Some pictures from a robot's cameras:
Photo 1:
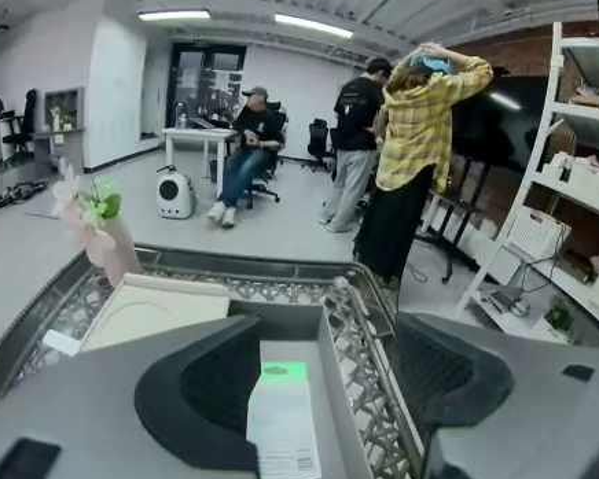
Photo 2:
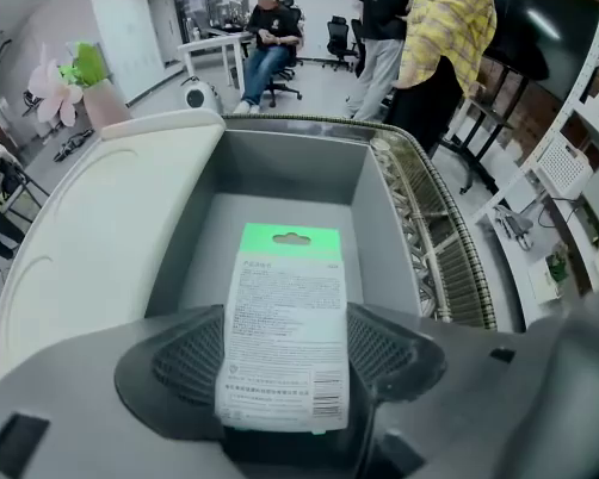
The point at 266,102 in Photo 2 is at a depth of 1.61m.
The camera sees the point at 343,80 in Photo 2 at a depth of 2.29m.
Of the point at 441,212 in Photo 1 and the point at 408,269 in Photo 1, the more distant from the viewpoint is the point at 441,212 in Photo 1.
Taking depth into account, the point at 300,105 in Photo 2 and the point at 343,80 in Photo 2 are 1.55m apart.
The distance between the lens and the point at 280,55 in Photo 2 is 1.11m.
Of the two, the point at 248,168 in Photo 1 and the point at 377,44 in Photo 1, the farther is the point at 377,44 in Photo 1.
